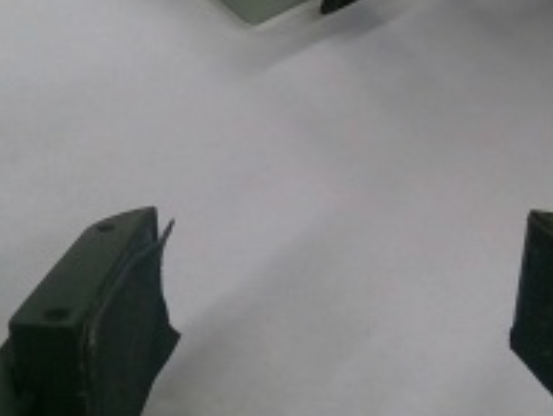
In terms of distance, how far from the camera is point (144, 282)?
9.2cm

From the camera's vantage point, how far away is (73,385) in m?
0.068

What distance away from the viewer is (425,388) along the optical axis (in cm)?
14.0

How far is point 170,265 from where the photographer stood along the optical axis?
13.9 centimetres

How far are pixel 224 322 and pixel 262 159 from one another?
0.158 feet

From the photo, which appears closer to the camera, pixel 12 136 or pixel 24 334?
pixel 24 334

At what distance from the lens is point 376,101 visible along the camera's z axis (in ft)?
0.619

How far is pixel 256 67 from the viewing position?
183 millimetres

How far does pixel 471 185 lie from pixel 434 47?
56mm

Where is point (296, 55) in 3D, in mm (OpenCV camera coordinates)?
(6, -45, 190)

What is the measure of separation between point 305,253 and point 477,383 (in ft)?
0.167

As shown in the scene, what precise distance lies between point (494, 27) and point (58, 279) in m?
0.199

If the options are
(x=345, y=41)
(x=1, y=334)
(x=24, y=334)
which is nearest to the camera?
(x=24, y=334)

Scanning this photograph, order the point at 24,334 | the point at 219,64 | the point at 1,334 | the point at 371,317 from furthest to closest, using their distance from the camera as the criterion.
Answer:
the point at 219,64 → the point at 371,317 → the point at 1,334 → the point at 24,334

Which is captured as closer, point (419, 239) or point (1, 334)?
point (1, 334)

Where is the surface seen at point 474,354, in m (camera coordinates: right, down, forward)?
(0.048, 0.036, 0.149)

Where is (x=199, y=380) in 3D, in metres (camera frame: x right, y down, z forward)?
(-0.016, 0.036, 0.127)

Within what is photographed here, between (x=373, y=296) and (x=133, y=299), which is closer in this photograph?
(x=133, y=299)

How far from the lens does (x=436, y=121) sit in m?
0.191

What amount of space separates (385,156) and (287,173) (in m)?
0.031

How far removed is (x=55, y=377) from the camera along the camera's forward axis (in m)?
0.068

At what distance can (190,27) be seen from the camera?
18.4cm
